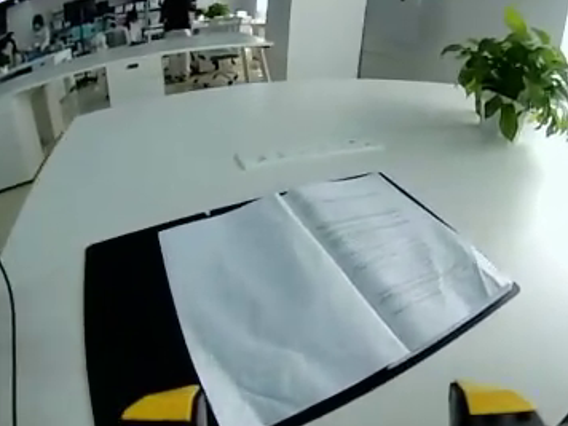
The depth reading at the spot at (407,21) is 2844 mm.
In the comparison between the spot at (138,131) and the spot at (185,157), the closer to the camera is the spot at (185,157).
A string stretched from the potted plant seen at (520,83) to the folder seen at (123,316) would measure 935 mm.
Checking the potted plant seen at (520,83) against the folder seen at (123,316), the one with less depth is the folder.
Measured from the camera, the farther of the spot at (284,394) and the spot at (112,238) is the spot at (112,238).
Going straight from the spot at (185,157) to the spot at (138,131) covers 238 mm.
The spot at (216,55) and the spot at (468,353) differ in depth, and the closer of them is the spot at (468,353).
